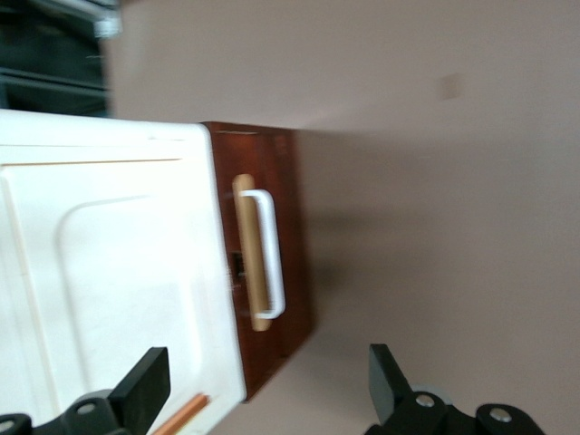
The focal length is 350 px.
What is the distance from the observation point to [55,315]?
0.25 metres

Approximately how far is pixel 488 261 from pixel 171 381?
41.0 cm

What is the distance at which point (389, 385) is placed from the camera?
11.6 centimetres

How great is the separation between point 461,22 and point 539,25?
81 millimetres

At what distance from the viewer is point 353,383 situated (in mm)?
597

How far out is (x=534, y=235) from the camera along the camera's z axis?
433mm

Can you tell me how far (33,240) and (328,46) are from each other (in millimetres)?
439

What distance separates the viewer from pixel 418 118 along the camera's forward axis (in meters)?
0.47

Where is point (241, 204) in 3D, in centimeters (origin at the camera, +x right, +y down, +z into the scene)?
(-6.3, -2.2, 43.7)

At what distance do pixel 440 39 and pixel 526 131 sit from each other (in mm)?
155

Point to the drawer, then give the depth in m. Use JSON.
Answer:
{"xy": [290, 227], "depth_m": 0.547}

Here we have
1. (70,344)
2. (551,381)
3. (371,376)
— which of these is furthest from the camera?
(551,381)

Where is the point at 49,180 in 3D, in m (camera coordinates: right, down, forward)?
(-0.175, -0.030, 0.251)

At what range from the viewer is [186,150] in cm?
36.6

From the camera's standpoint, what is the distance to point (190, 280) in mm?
368

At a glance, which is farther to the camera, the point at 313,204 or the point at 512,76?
the point at 313,204

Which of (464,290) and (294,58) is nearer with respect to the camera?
(464,290)

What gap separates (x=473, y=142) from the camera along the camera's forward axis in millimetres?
443
